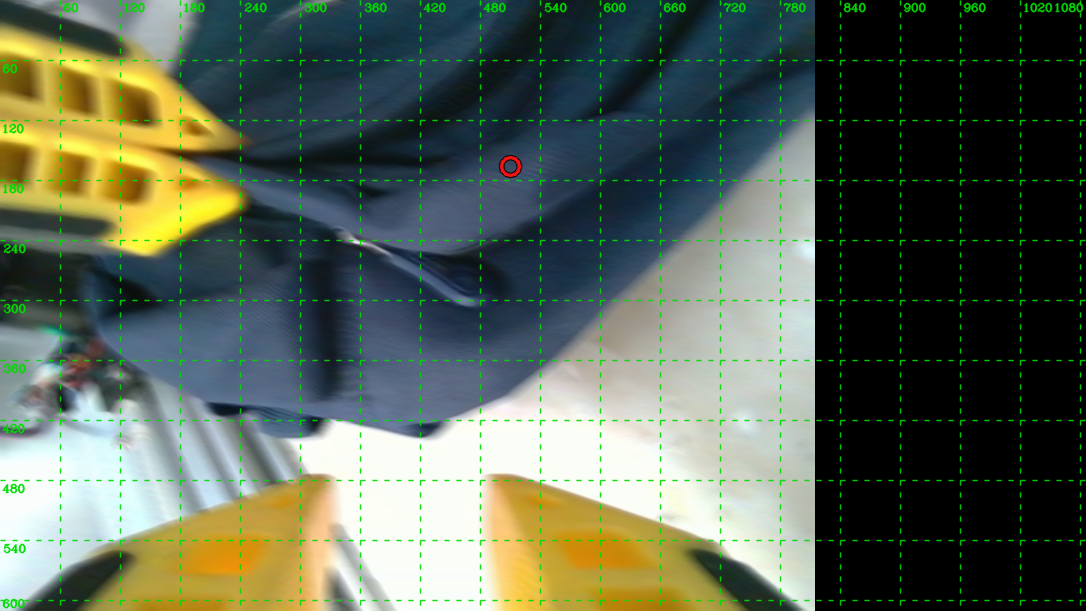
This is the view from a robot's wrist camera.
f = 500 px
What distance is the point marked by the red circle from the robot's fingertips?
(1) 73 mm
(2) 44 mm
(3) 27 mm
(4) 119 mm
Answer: (1) 73 mm
